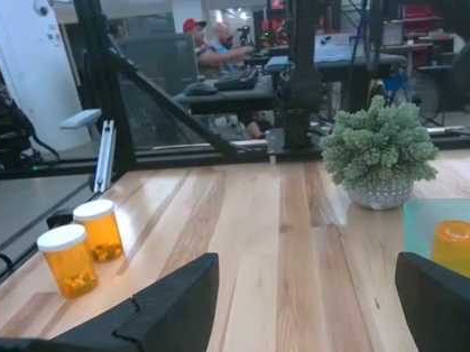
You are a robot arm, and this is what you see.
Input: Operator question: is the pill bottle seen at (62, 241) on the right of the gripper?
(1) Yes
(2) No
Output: 2
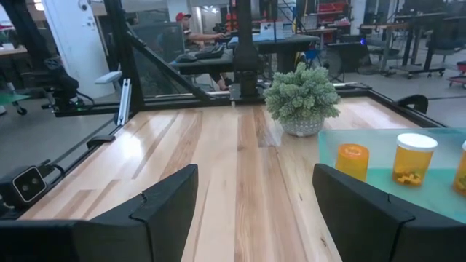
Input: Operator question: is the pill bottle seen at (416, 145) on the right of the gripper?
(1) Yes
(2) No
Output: 1
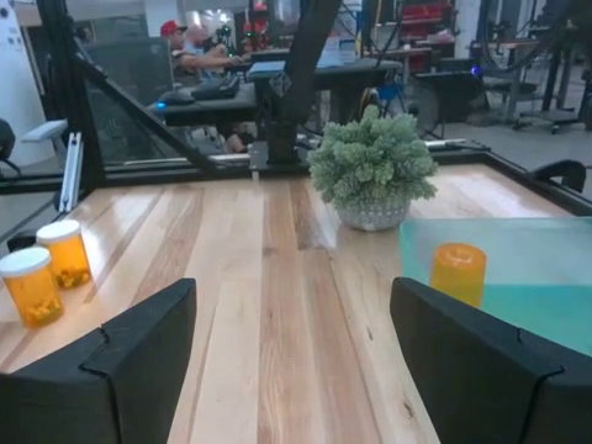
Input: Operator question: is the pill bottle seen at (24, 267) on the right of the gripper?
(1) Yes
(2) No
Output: 2
